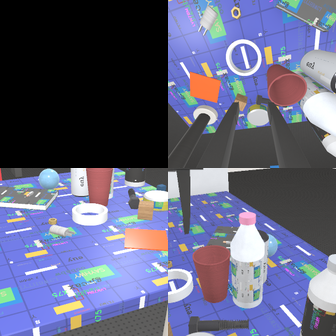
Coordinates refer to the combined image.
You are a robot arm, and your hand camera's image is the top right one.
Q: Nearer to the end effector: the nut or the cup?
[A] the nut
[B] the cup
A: [B] the cup
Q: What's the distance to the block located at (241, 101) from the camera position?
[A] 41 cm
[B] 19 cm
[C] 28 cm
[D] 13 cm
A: [C] 28 cm
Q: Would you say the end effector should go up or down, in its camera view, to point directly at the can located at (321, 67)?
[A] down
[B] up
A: [B] up
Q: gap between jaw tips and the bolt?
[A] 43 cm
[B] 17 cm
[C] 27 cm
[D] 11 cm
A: [B] 17 cm
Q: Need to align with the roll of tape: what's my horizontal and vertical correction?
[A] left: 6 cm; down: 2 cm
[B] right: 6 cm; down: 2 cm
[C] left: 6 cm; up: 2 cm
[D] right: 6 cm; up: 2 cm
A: [C] left: 6 cm; up: 2 cm
